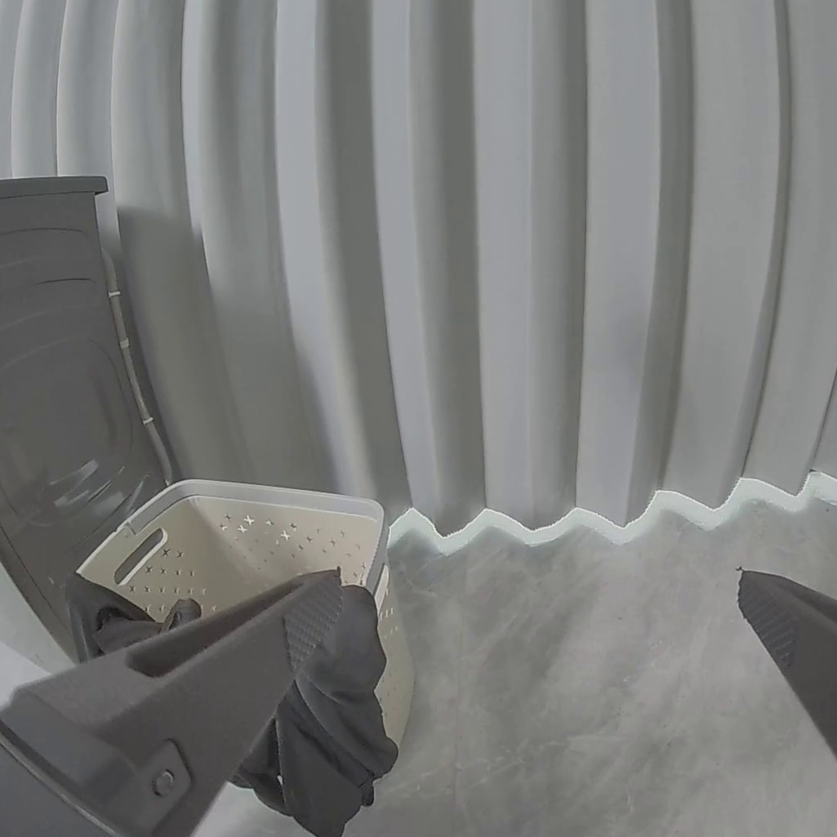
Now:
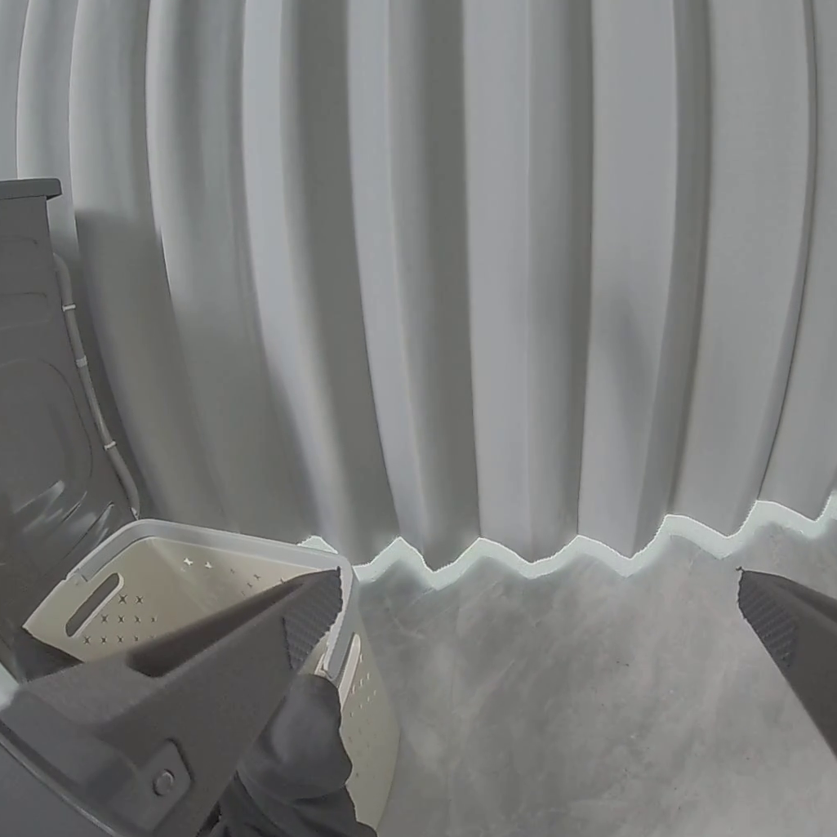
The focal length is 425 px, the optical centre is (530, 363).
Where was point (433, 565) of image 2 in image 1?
[443, 531]
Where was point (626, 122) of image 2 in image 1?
[617, 136]
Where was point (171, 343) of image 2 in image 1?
[205, 330]
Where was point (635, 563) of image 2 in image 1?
[628, 532]
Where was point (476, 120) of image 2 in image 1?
[486, 134]
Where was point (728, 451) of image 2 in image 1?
[711, 429]
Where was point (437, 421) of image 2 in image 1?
[450, 398]
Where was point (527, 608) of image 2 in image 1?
[529, 570]
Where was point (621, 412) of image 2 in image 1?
[613, 391]
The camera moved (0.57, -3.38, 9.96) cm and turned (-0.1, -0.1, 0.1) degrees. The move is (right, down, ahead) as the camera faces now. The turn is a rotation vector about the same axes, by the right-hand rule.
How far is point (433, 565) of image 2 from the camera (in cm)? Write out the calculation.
In image 1: (443, 531)
Lens distortion: too large to triangulate
Estimated depth: about 82.3 cm
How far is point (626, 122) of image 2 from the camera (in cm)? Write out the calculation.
In image 1: (617, 136)
Lens distortion: too large to triangulate
Estimated depth: about 60.9 cm
